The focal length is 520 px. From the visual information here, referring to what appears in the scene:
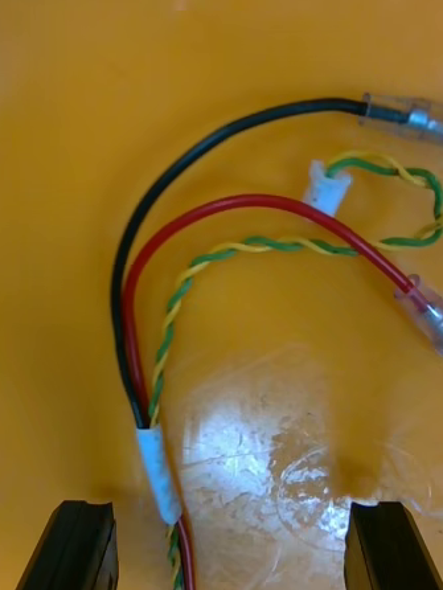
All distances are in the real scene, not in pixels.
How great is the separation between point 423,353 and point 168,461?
5.4 cm

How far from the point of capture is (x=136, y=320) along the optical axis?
0.093 m

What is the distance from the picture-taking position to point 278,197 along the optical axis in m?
0.078

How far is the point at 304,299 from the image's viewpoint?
90 mm

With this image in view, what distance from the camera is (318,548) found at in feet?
0.385

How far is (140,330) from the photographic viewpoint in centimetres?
9.4

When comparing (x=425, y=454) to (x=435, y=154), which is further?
(x=425, y=454)

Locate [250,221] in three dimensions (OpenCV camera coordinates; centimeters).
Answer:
(0.5, -1.2, 8.4)

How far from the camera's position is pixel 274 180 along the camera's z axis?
0.081m

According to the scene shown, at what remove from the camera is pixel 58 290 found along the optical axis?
9.2 centimetres

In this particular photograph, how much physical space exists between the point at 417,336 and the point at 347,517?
4.6 centimetres

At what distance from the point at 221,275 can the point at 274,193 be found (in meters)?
0.017

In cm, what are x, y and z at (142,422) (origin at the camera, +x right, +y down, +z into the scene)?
(-1.5, 2.4, 9.9)

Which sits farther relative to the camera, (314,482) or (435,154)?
(314,482)

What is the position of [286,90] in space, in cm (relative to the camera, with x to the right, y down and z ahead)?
(1.0, -3.0, 7.5)

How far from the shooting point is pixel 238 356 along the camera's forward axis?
0.315ft

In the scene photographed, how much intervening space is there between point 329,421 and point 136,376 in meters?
0.038

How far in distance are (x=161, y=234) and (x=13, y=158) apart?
0.026 m

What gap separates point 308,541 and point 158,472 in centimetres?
3.9

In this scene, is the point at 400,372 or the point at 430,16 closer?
the point at 430,16

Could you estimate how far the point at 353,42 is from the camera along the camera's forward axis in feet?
0.236
